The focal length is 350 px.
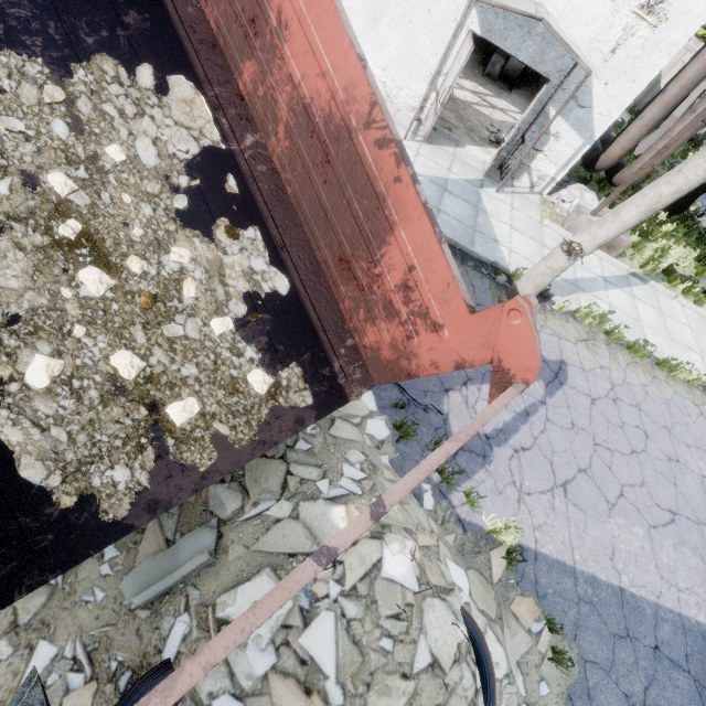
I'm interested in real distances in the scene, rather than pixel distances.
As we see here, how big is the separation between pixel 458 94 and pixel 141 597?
1571 cm

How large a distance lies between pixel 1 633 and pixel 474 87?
17978 mm

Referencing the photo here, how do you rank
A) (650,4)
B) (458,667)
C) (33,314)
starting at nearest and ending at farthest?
(33,314)
(458,667)
(650,4)

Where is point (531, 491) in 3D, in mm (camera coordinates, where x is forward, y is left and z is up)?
(5285, -2667, -2073)

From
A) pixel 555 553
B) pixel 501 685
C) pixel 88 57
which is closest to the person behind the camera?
pixel 88 57

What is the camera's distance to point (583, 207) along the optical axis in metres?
9.95

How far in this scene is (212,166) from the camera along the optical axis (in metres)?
3.07

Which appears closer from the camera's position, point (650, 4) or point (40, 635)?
point (40, 635)

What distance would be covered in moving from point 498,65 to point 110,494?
62.1ft

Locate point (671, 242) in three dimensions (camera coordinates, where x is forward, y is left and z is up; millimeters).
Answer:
(12898, -11629, 4051)

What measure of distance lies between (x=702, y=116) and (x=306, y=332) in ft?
34.4

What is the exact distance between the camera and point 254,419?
2.81 meters

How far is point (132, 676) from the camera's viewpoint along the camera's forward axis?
2.73 metres

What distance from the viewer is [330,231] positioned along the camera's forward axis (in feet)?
10.3

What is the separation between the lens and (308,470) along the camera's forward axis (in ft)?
12.7

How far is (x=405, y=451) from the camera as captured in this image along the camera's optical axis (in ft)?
15.8

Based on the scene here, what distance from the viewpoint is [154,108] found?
2.87 meters

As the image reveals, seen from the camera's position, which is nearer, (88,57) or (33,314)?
(33,314)

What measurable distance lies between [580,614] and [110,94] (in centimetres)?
748

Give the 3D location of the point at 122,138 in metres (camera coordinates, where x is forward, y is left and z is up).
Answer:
(2.70, 1.76, 1.64)

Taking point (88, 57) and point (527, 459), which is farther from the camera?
point (527, 459)

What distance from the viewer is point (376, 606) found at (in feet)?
9.66

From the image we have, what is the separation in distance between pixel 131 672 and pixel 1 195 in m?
3.56
